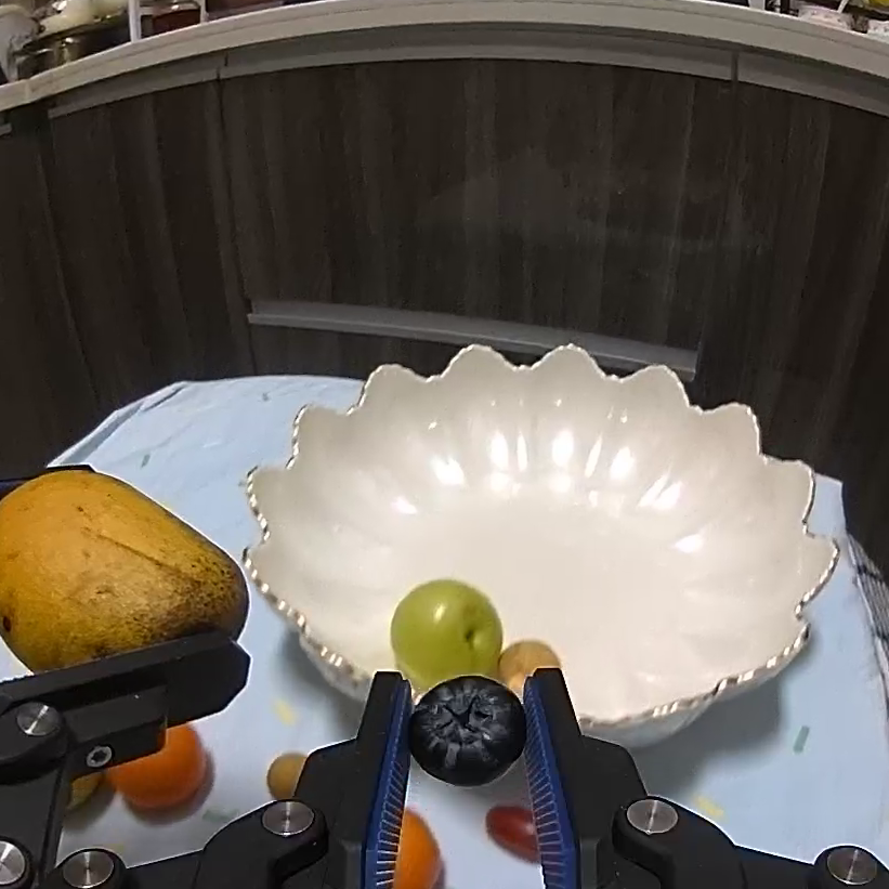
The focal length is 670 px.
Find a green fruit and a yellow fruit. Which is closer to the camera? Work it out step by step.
Green fruit: at (445, 631), depth ≈ 27.0 cm
Yellow fruit: at (90, 569), depth ≈ 11.7 cm
Compare the depths: 11.7 < 27.0
Closer: yellow fruit
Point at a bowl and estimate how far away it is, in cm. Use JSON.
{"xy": [626, 524], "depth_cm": 38.5}
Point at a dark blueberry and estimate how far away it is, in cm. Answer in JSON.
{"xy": [469, 724], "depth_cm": 11.3}
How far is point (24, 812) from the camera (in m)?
0.074
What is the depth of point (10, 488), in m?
0.142
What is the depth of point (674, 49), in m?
0.503
